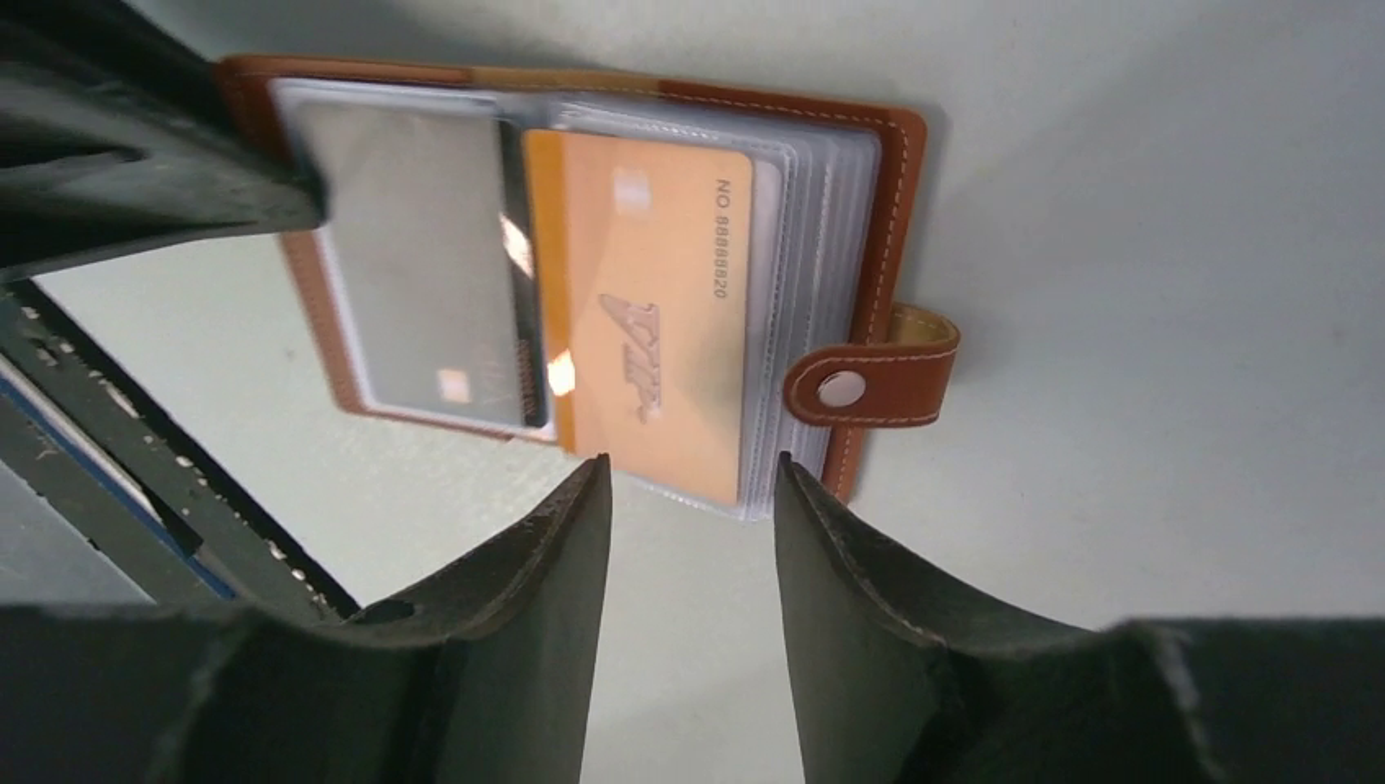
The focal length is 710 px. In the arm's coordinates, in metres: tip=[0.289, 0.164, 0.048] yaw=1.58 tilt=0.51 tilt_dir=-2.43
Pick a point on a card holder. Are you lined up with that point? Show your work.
Card holder: pixel (868, 383)
Spot straight below the gripper: (717, 428)
Gap right in the picture ≈ 0.033 m
Gap up in the picture ≈ 0.020 m
Picture right, in the arm's axes = (cos(yaw), sin(yaw)) = (cos(1.58), sin(1.58)) = (-0.009, 1.000)
Picture up, in the arm's axes = (-sin(yaw), cos(yaw)) = (-1.000, -0.009)
Move = gap right × picture right + gap up × picture up = 0.033 × (-0.009, 1.000) + 0.020 × (-1.000, -0.009) = (-0.020, 0.033) m
Target = tip + move = (0.289, 0.164) + (-0.020, 0.033) = (0.269, 0.197) m
Length of the move = √((-0.020)² + 0.033²) = 0.039 m
Lined up (within 0.02 m)? 0.039 ≥ 0.02, so no
